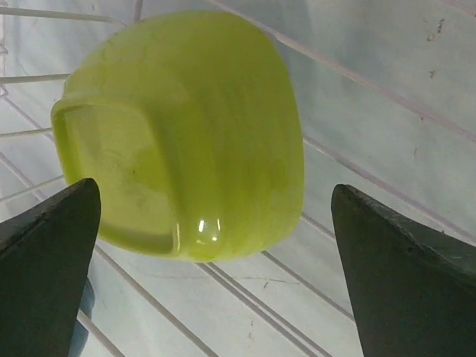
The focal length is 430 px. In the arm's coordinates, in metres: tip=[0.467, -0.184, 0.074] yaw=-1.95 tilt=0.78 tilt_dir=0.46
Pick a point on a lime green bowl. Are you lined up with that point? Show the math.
Lime green bowl: pixel (191, 131)
Where the gripper would land if lowered straight down: (212, 193)
Offset right in the image: about 0.004 m
Offset up in the image: about 0.028 m
Image right, in the arm's axes = (cos(yaw), sin(yaw)) = (cos(-1.95), sin(-1.95)) = (-0.370, -0.929)
Image up, in the arm's axes = (-sin(yaw), cos(yaw)) = (0.929, -0.370)
Move = offset right * image right + offset up * image up = 0.004 * (-0.370, -0.929) + 0.028 * (0.929, -0.370) = (0.025, -0.014) m
Goal = tip + move = (0.467, -0.184) + (0.025, -0.014) = (0.492, -0.198) m
Length of the move = sqrt(0.025^2 + (-0.014)^2) = 0.029 m
Lined up (within 0.02 m)? 0.029 >= 0.02, so no
